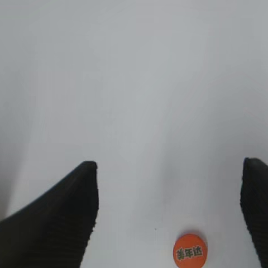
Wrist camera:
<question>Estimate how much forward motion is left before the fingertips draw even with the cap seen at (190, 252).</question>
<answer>6.2 cm</answer>
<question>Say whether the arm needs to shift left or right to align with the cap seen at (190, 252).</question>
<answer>right</answer>
